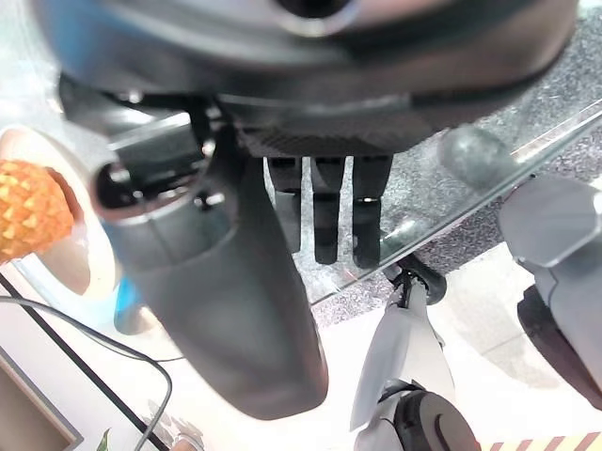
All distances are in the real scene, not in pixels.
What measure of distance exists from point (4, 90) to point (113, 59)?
409mm

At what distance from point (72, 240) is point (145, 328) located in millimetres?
138

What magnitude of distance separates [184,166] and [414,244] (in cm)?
15.1

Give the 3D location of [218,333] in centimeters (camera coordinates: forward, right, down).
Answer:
(6.5, -1.8, 2.3)

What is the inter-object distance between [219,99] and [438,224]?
0.147 m

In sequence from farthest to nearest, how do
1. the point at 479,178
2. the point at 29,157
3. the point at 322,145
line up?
the point at 29,157
the point at 479,178
the point at 322,145

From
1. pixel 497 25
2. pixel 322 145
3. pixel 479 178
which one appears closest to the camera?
pixel 497 25

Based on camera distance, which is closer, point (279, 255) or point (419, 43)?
point (419, 43)

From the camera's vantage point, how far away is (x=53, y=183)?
0.868 ft

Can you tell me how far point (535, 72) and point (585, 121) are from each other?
0.392 feet

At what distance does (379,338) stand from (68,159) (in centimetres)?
38.5

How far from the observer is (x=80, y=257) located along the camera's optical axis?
0.984 feet

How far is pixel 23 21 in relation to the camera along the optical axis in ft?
0.807

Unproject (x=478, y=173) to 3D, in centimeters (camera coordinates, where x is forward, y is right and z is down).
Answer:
(14.6, 9.3, -3.2)

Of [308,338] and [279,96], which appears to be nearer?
[279,96]

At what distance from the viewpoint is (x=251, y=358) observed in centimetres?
7.1

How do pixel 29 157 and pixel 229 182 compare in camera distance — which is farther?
pixel 29 157

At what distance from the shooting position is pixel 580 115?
4.97 inches

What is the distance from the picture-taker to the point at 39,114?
282 millimetres

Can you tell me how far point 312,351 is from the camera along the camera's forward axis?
8.6 centimetres

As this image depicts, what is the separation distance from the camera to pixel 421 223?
0.545 ft

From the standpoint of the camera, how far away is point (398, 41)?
0.043 metres

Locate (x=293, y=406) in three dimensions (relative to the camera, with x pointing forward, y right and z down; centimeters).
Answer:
(8.6, -0.2, 5.3)
